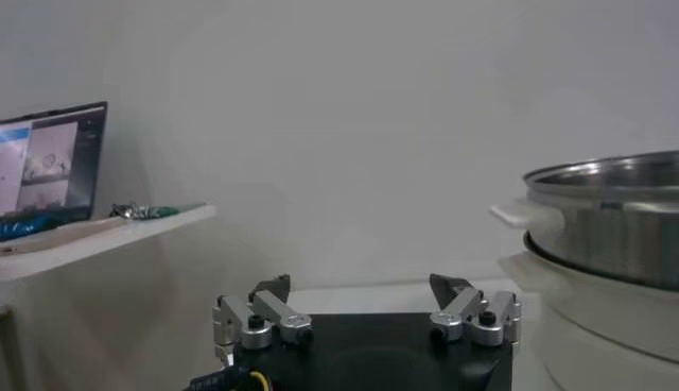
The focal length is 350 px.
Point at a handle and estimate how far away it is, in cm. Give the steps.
Pixel: (524, 215)
Edges: (493, 214), (562, 214)
Size in the image = 562 − 493 = 69 px
Actual size ≈ 6.3 cm
Depth = focal length × actual size ÷ size in the image = 350 × 6.3 ÷ 69 = 32.0 cm
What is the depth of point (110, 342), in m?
0.94
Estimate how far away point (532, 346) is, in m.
0.44
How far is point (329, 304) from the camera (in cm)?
64.8
